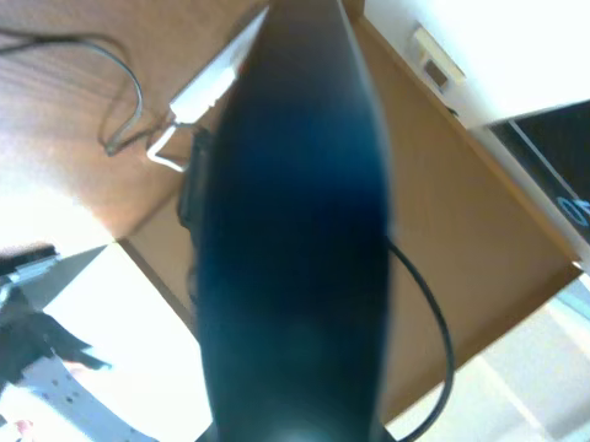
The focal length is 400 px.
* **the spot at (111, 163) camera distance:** 60.5 cm.
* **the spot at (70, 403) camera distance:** 50.8 cm.
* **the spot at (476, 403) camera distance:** 228.8 cm.
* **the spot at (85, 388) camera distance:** 53.4 cm.
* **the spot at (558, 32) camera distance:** 43.4 cm.
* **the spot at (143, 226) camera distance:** 103.2 cm.
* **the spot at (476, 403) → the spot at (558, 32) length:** 238.3 cm.
